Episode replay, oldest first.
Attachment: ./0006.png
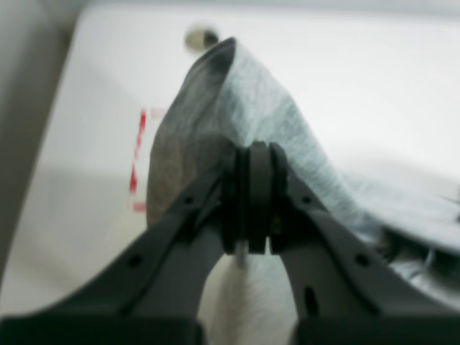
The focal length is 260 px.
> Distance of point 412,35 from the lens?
18.5 inches
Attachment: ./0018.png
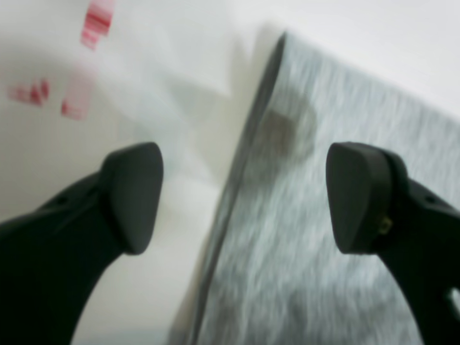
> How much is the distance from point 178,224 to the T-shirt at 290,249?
2.3 inches
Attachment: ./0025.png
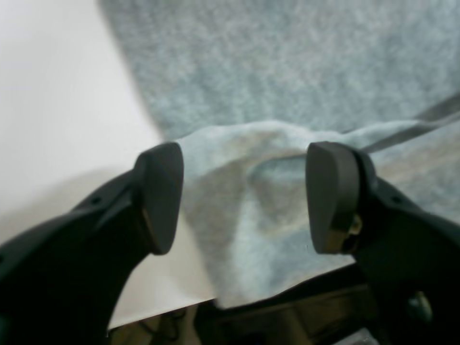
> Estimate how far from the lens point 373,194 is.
2.8 inches
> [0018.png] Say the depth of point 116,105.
4.9 inches
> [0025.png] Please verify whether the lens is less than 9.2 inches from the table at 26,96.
Yes
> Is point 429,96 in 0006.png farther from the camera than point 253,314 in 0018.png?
Yes
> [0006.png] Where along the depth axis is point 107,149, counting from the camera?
17.6 inches
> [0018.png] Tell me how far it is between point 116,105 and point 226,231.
3.1 inches
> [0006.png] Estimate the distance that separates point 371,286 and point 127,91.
20.5 inches
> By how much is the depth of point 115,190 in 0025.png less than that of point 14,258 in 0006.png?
11.9 inches
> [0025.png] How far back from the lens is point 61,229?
2.5 inches
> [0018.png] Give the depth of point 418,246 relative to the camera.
2.5 inches
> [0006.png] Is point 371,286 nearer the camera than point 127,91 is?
Yes
